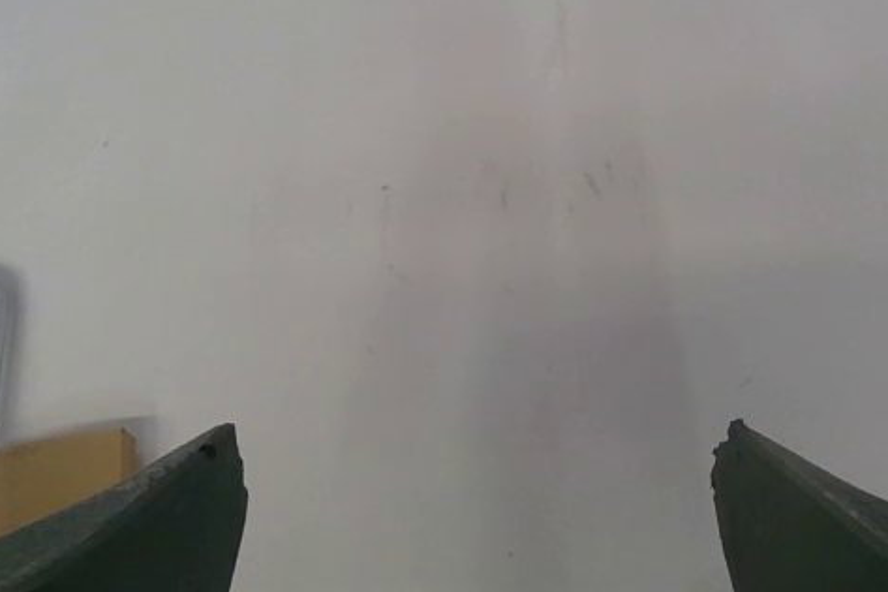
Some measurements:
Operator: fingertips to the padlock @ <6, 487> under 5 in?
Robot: No
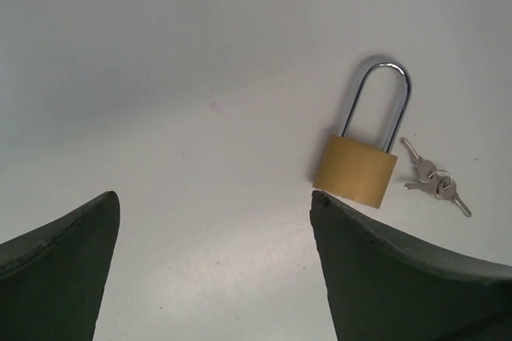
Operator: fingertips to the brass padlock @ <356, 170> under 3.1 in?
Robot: No
